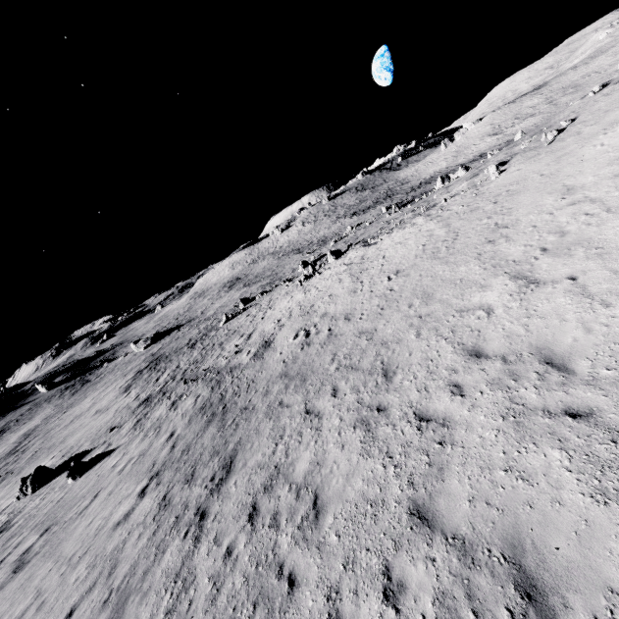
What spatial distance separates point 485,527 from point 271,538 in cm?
448

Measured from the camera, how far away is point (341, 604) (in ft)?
16.5

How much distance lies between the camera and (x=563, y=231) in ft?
31.4

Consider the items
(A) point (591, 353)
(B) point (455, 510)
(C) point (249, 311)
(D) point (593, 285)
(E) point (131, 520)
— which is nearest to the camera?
(B) point (455, 510)

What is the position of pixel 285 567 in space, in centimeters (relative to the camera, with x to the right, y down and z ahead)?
(-46, 506, 615)

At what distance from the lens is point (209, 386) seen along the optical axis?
62.9 feet

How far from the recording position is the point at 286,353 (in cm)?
1619

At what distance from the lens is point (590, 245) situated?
833 centimetres

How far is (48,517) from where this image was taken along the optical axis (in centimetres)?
1530

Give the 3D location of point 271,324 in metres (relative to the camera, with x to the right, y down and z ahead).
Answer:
(-2.93, 1.14, 24.02)

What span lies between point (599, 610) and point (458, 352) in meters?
5.37

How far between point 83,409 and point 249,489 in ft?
135

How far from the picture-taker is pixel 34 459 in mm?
29789

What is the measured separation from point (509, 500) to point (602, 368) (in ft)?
9.89

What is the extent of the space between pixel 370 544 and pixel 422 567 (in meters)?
1.01

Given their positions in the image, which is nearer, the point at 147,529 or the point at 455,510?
the point at 455,510

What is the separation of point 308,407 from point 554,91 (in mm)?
87909

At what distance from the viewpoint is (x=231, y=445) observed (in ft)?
37.2

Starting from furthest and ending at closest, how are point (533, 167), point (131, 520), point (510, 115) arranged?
1. point (510, 115)
2. point (533, 167)
3. point (131, 520)

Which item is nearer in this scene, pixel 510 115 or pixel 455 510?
pixel 455 510

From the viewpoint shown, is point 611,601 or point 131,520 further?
point 131,520

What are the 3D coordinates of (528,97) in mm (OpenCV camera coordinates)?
(50345, -48736, 72120)

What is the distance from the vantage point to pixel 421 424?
715cm
